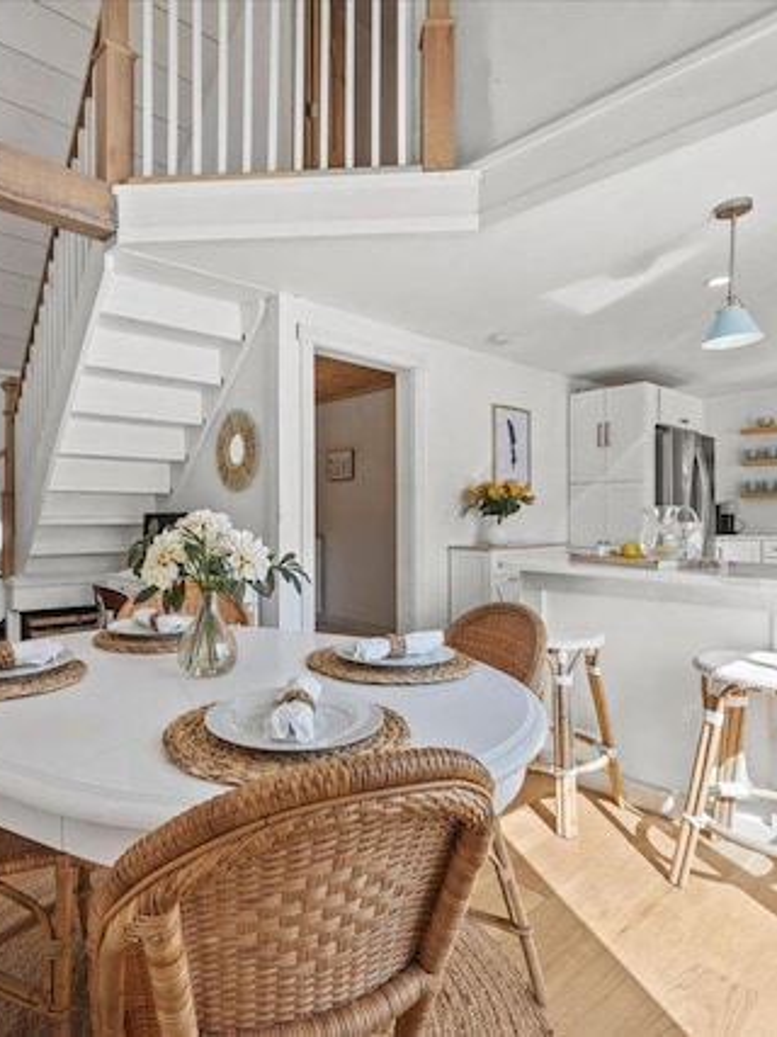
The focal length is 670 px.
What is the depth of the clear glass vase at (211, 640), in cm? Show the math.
Edge pixels: (207, 591), (207, 679)
Actual size ~ 18.7 cm
Apparent size = 679 - 591 = 88 px
Distance = focal length * actual size / apparent size = 670 * 18.7 / 88 = 142.4 cm
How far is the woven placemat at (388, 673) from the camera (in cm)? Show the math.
Edge pixels: (304, 662), (468, 672)
Actual size ~ 34.0 cm
Apparent size = sqrt((468 - 304)**2 + (672 - 662)**2) = 164 px
Distance = focal length * actual size / apparent size = 670 * 34.0 / 164 = 138.9 cm
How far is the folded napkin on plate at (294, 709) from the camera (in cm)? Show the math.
Edge pixels: (297, 675), (297, 744)
Actual size ~ 9.9 cm
Apparent size = 744 - 675 = 69 px
Distance = focal length * actual size / apparent size = 670 * 9.9 / 69 = 96.1 cm
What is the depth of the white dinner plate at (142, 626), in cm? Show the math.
Edge pixels: (109, 623), (190, 623)
Actual size ~ 21.9 cm
Apparent size = 190 - 109 = 81 px
Distance = focal length * actual size / apparent size = 670 * 21.9 / 81 = 181.1 cm
